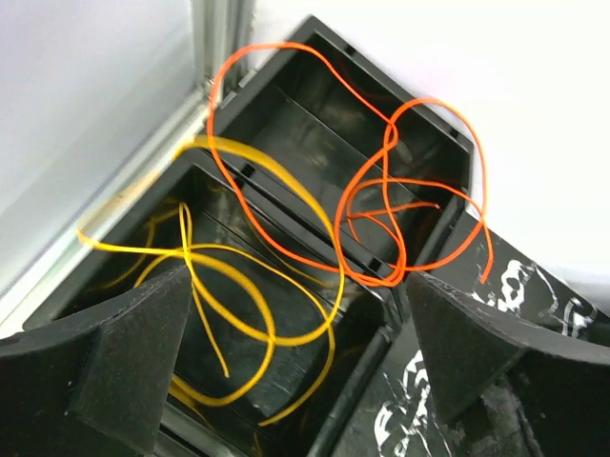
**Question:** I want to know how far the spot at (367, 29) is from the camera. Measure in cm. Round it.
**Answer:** Approximately 23 cm.

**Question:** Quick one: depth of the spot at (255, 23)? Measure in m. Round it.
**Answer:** Approximately 0.27 m.

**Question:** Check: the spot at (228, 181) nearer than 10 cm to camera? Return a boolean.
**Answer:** false

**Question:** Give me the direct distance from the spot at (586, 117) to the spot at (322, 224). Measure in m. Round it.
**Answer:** Somewhere around 0.16 m.

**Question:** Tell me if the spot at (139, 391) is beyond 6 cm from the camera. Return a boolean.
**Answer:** true

